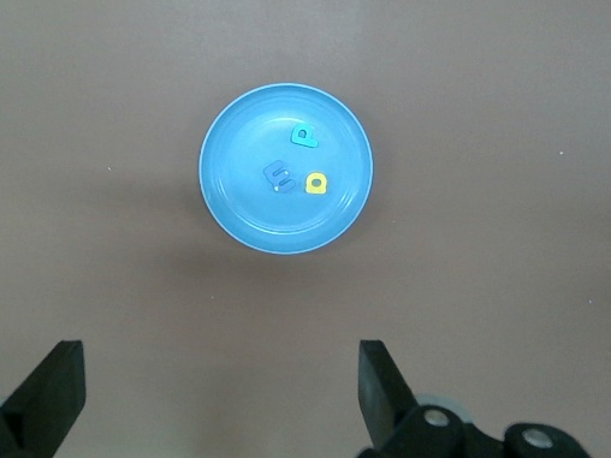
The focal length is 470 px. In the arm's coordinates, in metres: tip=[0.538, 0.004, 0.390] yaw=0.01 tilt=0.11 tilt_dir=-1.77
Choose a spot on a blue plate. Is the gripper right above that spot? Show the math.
Blue plate: at (285, 166)
Spot straight below the gripper: (251, 161)
Gap right in the picture ≈ 0.040 m
Gap up in the picture ≈ -0.006 m
Picture right, in the arm's axes = (cos(yaw), sin(yaw)) = (cos(0.01), sin(0.01)) = (1.000, 0.010)
Picture up, in the arm's axes = (-sin(yaw), cos(yaw)) = (-0.010, 1.000)
Move = gap right × picture right + gap up × picture up = 0.040 × (1.000, 0.010) + (-0.006) × (-0.010, 1.000) = (0.040, -0.006) m
Target = tip + move = (0.538, 0.004) + (0.040, -0.006) = (0.578, -0.002) m
Length of the move = √(0.040² + (-0.006)²) = 0.040 m
Lined up (within 0.02 m)? 0.040 ≥ 0.02, so no
